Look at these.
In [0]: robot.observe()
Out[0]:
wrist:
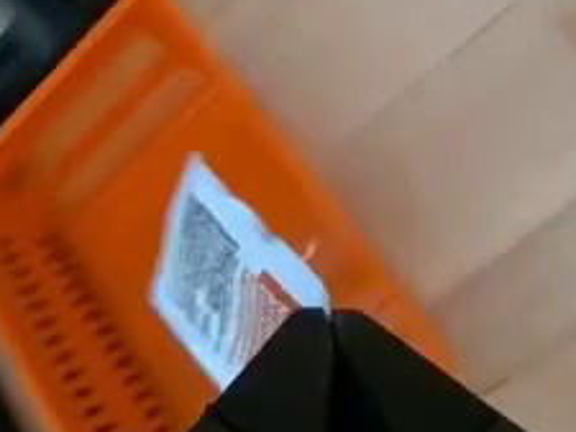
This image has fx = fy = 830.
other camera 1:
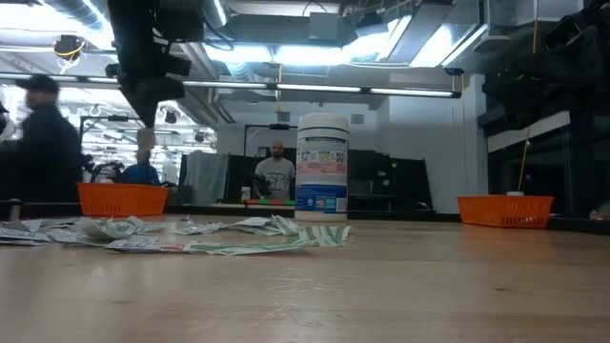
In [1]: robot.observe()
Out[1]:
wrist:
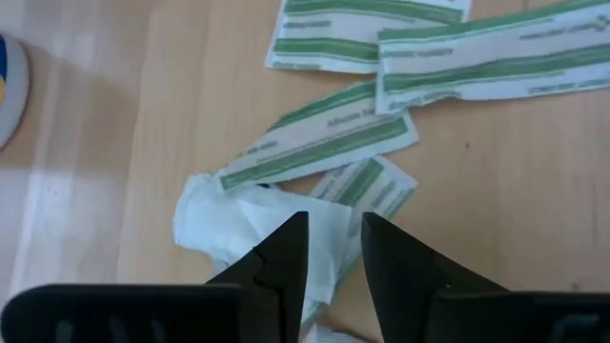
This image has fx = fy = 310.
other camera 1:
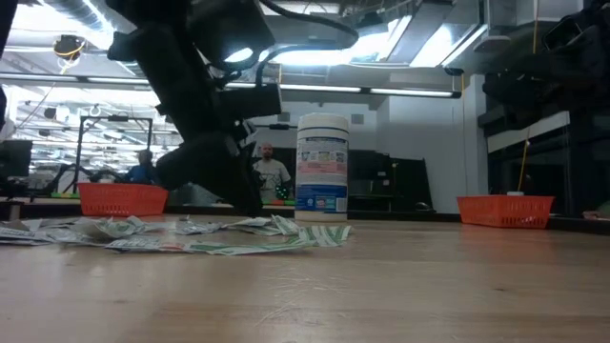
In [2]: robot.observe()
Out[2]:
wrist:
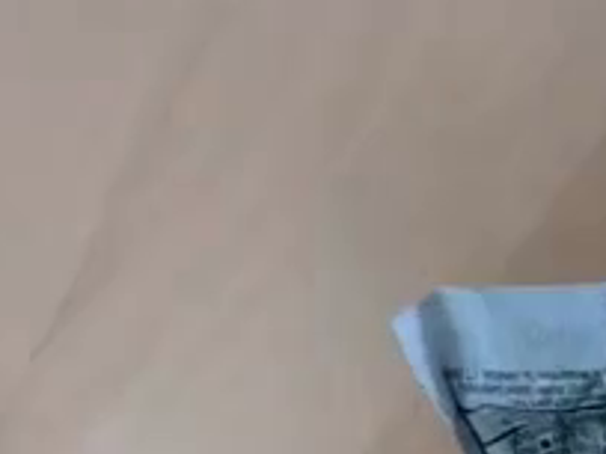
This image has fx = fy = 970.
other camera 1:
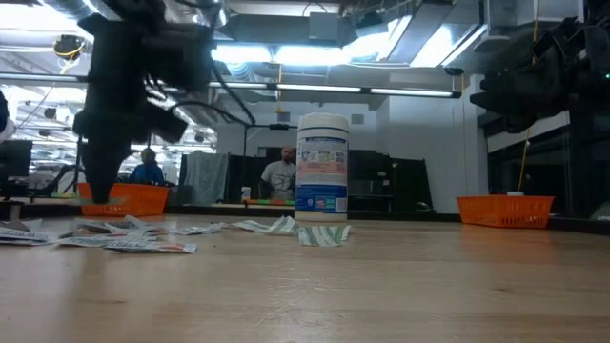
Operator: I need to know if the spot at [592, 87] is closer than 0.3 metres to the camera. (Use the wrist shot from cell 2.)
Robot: Yes
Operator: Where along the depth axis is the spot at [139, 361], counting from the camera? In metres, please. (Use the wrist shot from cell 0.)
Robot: Approx. 0.296 metres
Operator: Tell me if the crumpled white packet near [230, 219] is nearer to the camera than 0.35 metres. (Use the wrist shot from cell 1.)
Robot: Yes
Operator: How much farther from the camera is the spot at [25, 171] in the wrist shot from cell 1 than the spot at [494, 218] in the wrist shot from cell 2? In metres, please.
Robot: 0.079 metres
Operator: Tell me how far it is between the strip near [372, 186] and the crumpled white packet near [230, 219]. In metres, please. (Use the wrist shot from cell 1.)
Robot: Approx. 0.067 metres
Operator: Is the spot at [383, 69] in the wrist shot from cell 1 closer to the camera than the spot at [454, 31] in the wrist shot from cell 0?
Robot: Yes
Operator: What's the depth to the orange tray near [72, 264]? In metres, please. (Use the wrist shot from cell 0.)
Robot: Approx. 0.307 metres
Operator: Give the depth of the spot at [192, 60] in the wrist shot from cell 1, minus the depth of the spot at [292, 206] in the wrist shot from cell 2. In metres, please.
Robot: 0.026 metres
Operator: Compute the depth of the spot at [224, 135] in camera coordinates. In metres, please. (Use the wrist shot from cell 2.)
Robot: Approx. 0.149 metres
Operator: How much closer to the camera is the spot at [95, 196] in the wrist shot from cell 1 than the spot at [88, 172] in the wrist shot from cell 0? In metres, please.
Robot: 0.110 metres
